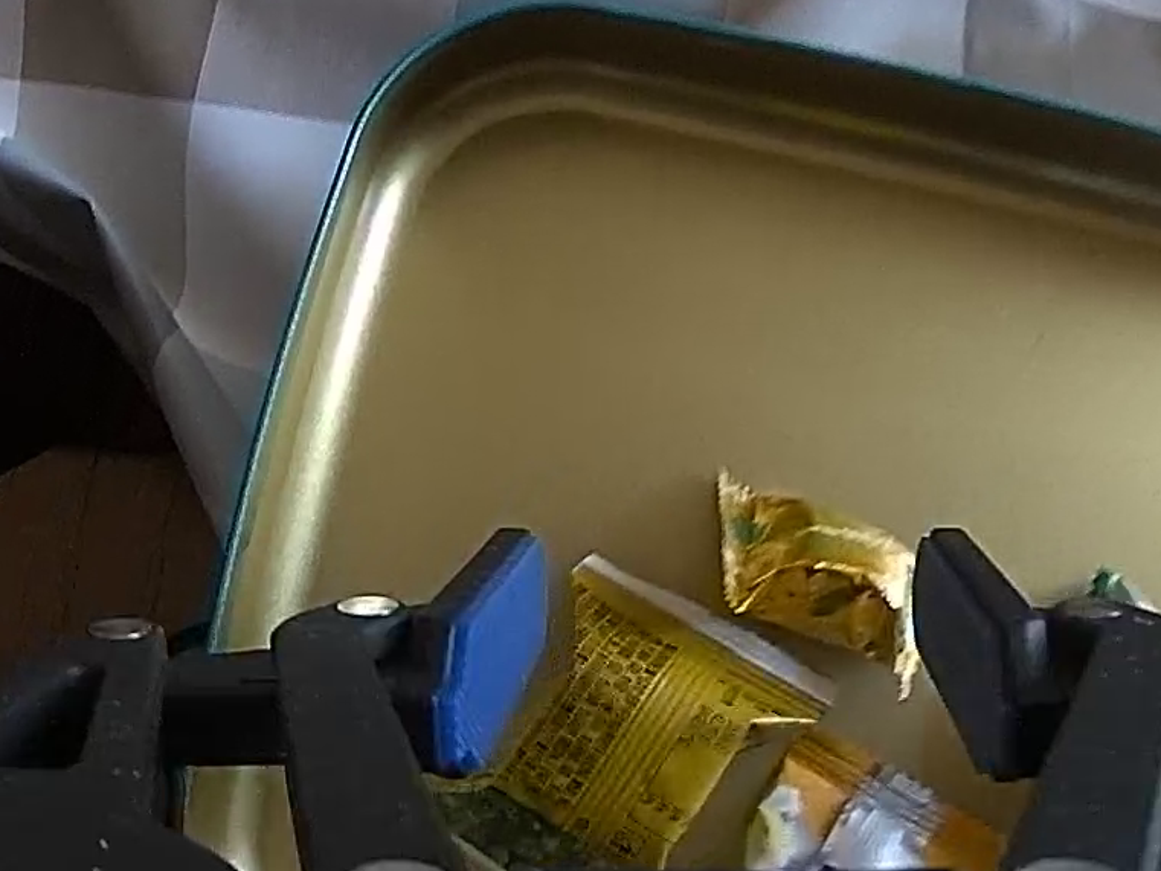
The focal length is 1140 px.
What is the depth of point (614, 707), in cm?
18.2
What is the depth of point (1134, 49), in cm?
26.9
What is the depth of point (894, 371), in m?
0.230
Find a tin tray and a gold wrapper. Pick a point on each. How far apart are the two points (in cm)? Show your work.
Tin tray: at (1033, 273), depth: about 23.9 cm
Gold wrapper: at (804, 571), depth: about 19.7 cm
Offset across the image: about 7.4 cm
Depth offset = 23.9 - 19.7 = 4.2 cm
Total distance = sqrt(offset across the image^2 + depth offset^2) = sqrt(7.4^2 + 4.2^2) = 8.5 cm
